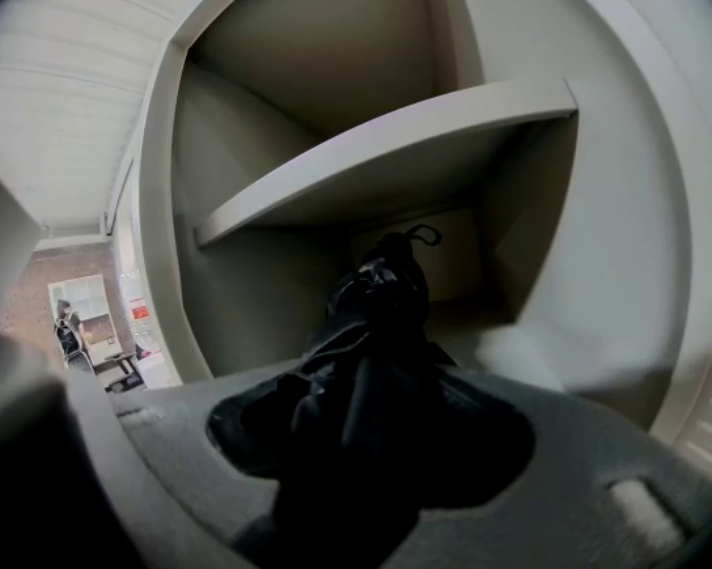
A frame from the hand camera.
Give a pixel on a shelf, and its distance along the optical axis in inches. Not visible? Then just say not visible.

(386, 151), 3 inches

